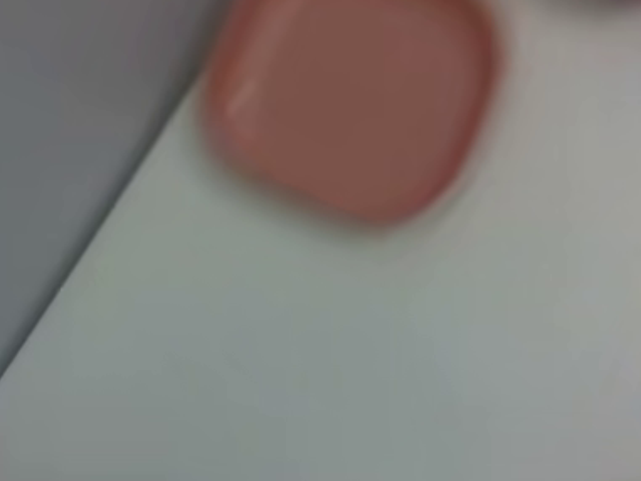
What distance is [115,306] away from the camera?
1.642 ft

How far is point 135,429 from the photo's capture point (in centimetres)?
48.7

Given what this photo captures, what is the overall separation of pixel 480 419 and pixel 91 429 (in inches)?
7.40

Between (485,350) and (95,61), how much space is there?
0.725 ft

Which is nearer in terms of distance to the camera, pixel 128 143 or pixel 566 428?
pixel 566 428

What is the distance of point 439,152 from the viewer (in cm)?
47.1

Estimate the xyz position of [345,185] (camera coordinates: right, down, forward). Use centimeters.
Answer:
(1.2, -2.6, 48.2)

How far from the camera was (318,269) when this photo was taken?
0.477 metres

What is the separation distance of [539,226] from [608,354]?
0.203ft

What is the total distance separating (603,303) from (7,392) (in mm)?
292

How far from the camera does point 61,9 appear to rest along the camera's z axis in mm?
439

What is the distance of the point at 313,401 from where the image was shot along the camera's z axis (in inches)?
18.29

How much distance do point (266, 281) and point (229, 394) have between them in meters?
0.056

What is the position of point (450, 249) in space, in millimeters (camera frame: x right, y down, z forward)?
(58, 4, 461)

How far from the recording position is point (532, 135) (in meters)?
0.460

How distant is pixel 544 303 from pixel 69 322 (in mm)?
231

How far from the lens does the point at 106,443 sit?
49.0 centimetres

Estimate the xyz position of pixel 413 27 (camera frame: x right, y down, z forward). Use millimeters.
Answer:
(43, -100, 486)

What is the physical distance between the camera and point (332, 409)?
1.512ft
